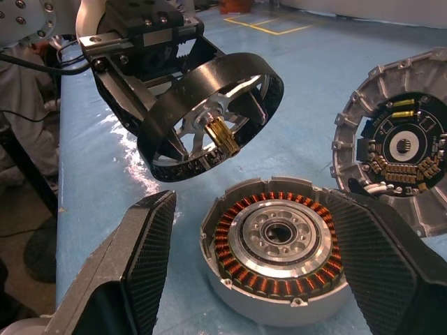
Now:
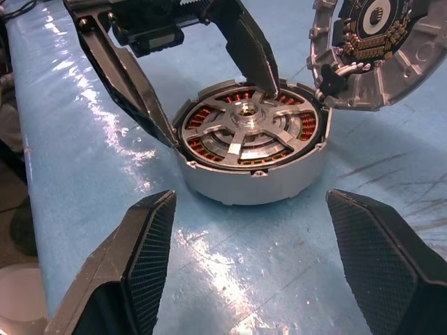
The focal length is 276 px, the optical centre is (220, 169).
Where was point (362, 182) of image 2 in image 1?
hidden
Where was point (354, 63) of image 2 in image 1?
[383, 183]
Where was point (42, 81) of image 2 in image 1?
[84, 136]
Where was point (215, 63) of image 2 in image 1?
hidden
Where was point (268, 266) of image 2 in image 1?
out of view
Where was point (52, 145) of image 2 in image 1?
[85, 209]
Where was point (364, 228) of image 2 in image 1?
on the gripper
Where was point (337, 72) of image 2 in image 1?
[366, 189]
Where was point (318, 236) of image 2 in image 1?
out of view
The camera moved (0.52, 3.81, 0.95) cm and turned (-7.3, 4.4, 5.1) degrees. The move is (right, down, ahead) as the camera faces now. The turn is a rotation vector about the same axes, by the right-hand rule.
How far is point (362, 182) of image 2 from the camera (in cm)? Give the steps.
In image 1: hidden, so can't triangulate
Estimated depth ≈ 15.6 cm
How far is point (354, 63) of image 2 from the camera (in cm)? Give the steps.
In image 1: (383, 183)
Lens distortion: small
Corrected for the turn = (383, 183) rotated by (7.3, -4.4, -5.1) degrees = (355, 135)
Shift in y = 135 − 63 = 72 px
Pixels from centre = 135 − 169 = -34 px
Depth = (focal length × move down − pixels from centre × move ahead) ÷ shift = (276 × 3.81 − (-34) × 0.95) ÷ 72 = (1051.56 − (-32.3)) ÷ 72 = 1083.86 ÷ 72 = 15.1 cm
